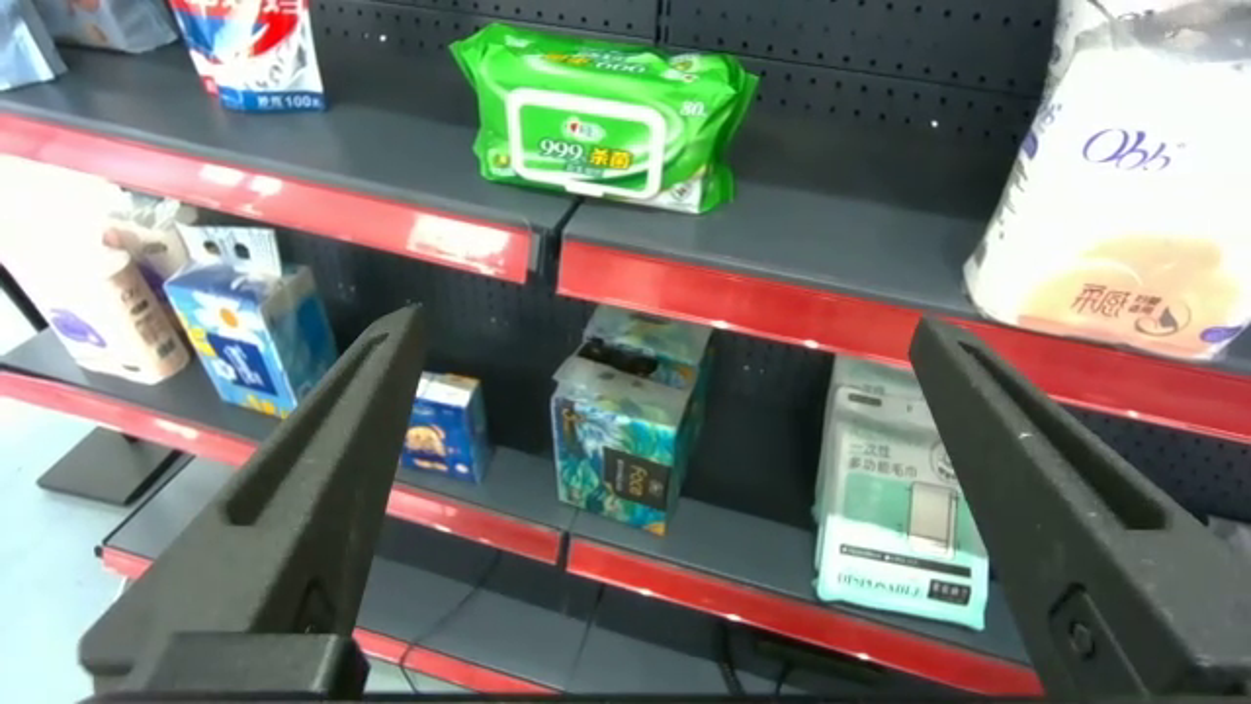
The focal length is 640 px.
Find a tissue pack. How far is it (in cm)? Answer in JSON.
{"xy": [255, 321], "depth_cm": 68.0}
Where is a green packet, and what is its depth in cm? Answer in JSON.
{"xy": [610, 116], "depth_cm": 43.7}
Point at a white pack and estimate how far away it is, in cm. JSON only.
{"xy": [1109, 263], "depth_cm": 36.9}
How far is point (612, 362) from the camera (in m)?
0.644
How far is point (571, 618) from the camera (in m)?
0.965
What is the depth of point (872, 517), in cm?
67.5
